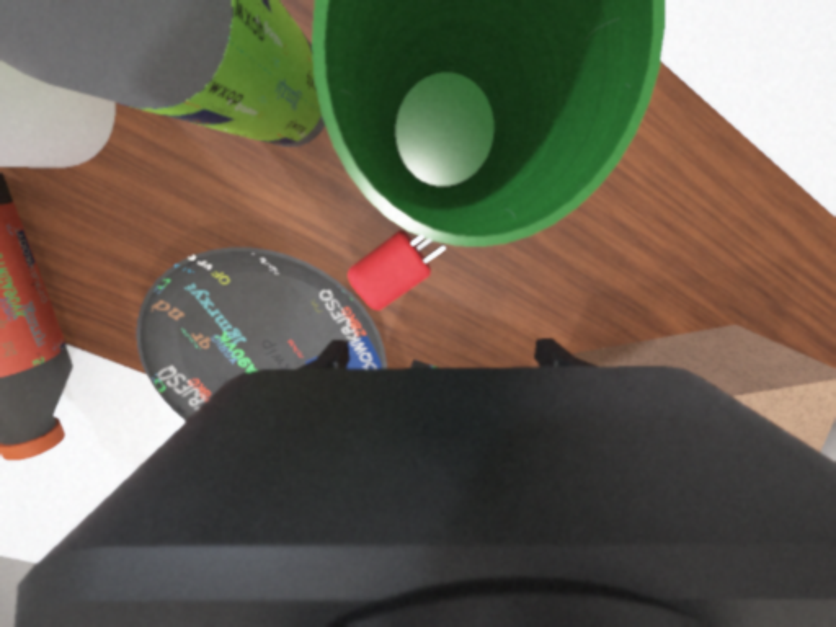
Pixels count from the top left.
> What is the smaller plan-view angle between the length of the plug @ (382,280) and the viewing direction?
57°
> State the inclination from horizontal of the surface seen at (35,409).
72°
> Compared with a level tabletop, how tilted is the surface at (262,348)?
0°
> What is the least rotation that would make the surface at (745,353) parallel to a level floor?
90°
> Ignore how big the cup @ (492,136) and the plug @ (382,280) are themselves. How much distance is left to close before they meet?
0.017 metres
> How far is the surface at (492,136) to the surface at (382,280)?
0.103 metres
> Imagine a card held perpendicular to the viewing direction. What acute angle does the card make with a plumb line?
67°
